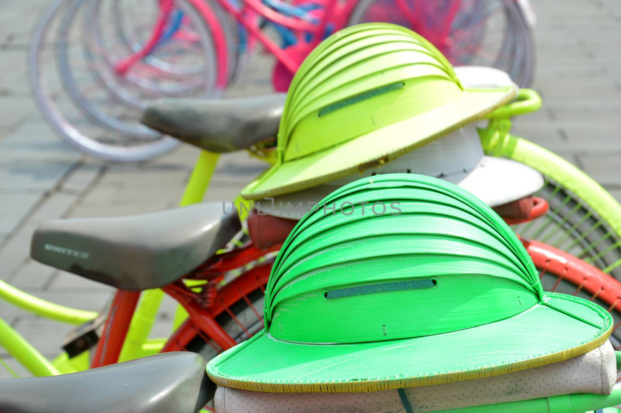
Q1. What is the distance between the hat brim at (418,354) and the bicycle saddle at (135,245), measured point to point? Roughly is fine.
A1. Roughly 33 cm

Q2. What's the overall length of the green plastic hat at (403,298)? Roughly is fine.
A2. Roughly 30 cm

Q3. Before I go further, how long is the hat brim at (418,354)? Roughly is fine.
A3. Roughly 30 cm

